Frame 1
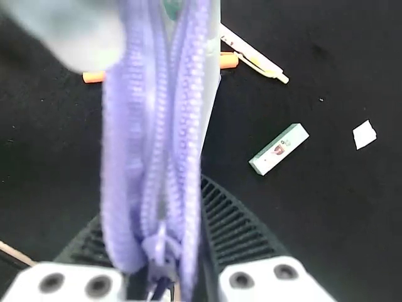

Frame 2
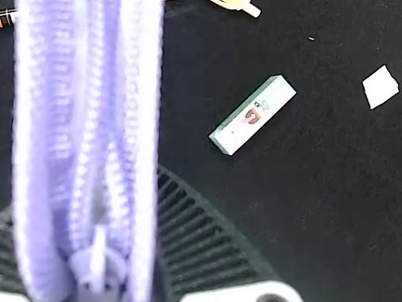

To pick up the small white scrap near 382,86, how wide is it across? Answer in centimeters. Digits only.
2.4
